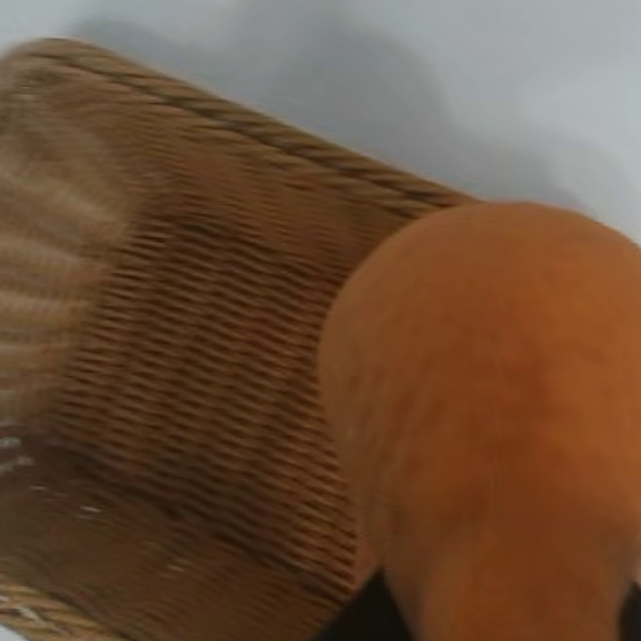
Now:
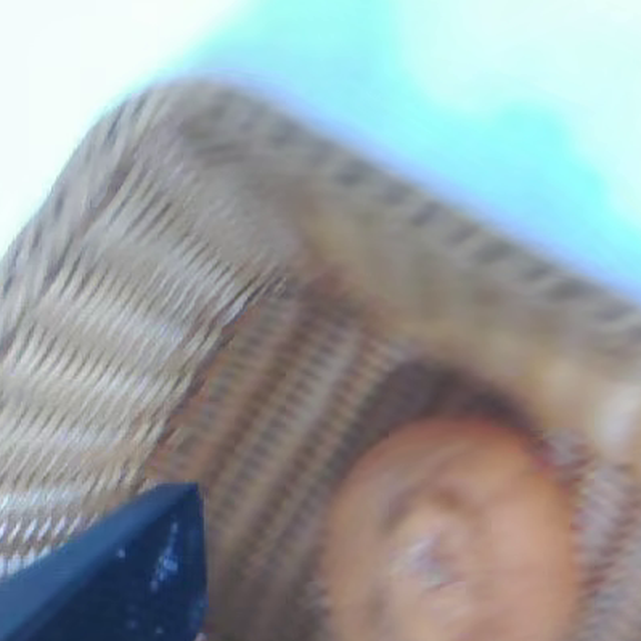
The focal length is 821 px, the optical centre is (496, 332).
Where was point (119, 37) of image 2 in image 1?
out of view
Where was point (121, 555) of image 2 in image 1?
on the gripper
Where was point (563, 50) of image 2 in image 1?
out of view
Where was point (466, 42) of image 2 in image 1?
out of view
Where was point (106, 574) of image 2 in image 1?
on the gripper
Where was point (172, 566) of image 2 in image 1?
on the gripper
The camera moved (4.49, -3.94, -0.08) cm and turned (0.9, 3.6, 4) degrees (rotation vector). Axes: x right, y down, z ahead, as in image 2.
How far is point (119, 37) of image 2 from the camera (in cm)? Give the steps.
In image 1: out of view, so can't triangulate
Depth ≈ 34.8 cm
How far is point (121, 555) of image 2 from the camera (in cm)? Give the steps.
In image 1: it moves with the camera, so can't triangulate
Depth ≈ 9.6 cm
